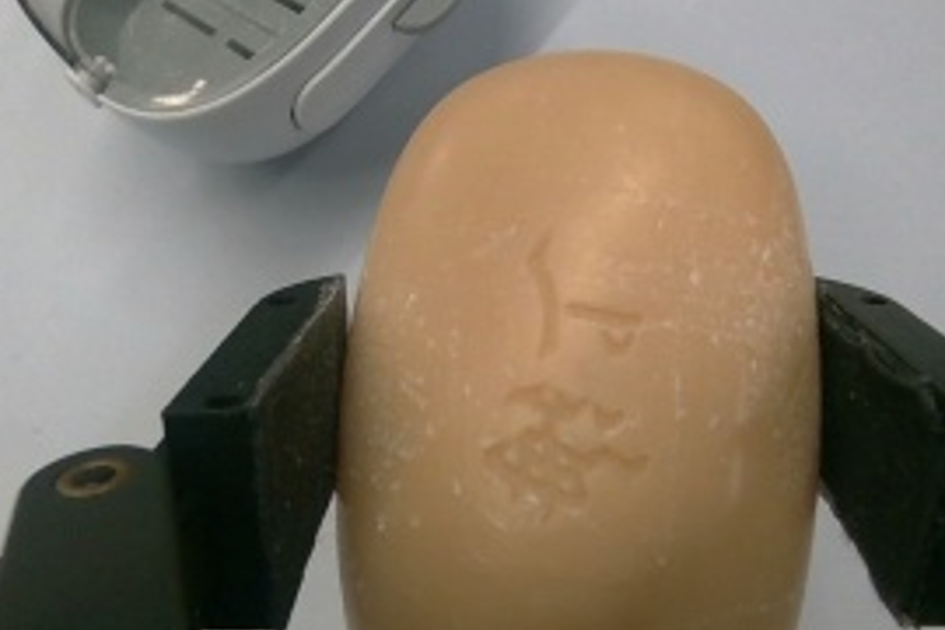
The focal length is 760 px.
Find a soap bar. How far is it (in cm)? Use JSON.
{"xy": [579, 397], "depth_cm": 8.0}
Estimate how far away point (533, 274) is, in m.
0.084
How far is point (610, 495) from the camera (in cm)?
7.8
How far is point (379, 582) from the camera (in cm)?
8.4
